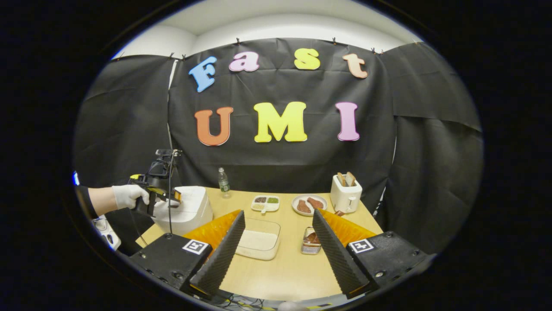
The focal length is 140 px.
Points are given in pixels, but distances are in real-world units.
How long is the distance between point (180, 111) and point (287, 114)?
857 millimetres

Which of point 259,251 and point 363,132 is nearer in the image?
point 259,251

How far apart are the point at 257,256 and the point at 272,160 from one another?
69.5cm

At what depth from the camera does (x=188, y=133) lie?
35.58 inches

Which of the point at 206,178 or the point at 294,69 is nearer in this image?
the point at 294,69

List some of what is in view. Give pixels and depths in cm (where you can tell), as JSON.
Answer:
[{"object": "water bottle", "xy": [223, 180]}, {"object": "chopstick holder", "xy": [311, 241], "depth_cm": 40.0}, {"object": "cooker", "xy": [187, 211]}, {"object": "white toaster", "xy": [345, 194], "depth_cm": 58.3}, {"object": "wooden table", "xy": [280, 272]}]

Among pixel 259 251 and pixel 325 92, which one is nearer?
pixel 259 251

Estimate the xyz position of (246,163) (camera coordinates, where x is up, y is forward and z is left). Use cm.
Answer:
(-3.8, 95.4, 21.2)

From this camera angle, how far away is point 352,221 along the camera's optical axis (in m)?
0.534

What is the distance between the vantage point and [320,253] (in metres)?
0.381

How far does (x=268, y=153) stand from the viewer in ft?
3.109

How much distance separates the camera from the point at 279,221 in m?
0.616

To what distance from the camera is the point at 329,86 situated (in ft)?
2.769

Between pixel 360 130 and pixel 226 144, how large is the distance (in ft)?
3.222

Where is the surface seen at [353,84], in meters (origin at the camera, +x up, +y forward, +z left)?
(0.650, 0.822, -0.598)

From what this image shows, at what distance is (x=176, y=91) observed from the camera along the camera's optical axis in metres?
0.801

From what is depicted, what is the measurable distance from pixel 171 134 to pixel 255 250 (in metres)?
1.103

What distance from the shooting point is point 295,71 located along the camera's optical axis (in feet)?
2.704
